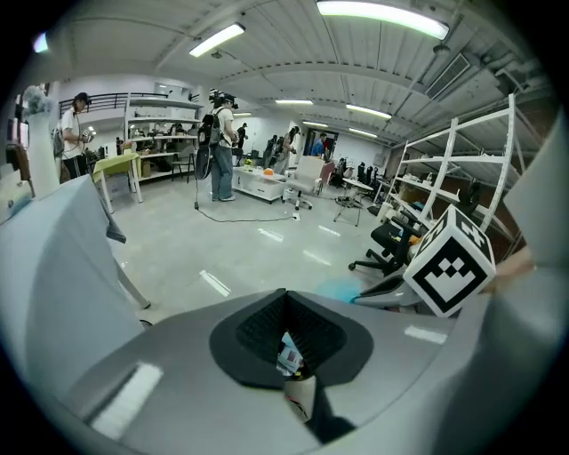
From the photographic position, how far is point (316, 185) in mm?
2051

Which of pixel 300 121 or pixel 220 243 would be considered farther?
pixel 300 121

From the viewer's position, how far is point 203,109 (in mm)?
2731

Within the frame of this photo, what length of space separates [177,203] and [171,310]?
1.653 metres

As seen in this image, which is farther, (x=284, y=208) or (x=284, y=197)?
(x=284, y=197)

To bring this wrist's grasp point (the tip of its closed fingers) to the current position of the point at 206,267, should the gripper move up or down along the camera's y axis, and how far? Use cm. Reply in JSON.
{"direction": "down", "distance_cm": 28.6}

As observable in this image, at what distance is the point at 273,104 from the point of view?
13.941ft

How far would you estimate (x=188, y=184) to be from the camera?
2.487m

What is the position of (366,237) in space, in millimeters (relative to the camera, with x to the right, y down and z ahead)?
(1259, 198, 1822)

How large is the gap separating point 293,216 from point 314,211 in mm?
528

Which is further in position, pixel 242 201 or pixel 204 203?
pixel 242 201

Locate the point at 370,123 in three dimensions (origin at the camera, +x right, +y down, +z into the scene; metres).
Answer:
(3.402, -3.960, 3.931)

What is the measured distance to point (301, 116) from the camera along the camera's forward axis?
16.353ft

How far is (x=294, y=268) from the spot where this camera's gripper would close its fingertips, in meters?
1.055

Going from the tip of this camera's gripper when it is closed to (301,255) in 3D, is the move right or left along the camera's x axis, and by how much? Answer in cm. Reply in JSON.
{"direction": "right", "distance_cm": 17.5}

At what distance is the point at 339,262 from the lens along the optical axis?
49.78 inches

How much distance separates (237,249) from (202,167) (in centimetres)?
126.6

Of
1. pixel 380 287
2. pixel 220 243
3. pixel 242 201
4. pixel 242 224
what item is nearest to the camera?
pixel 380 287

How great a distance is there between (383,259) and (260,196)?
1.956m

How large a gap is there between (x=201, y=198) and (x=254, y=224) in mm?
1144

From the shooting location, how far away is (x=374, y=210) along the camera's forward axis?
9.706ft

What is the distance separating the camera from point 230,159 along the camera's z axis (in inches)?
70.60

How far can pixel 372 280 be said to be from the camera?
43.48 inches

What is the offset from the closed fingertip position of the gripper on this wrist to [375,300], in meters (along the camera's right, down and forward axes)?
(0.115, 0.048, 0.034)

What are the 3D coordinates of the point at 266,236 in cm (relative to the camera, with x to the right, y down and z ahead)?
(-17.9, 13.3, 143.4)

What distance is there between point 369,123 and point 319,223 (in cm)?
530.3

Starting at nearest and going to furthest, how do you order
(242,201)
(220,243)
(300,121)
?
1. (220,243)
2. (242,201)
3. (300,121)
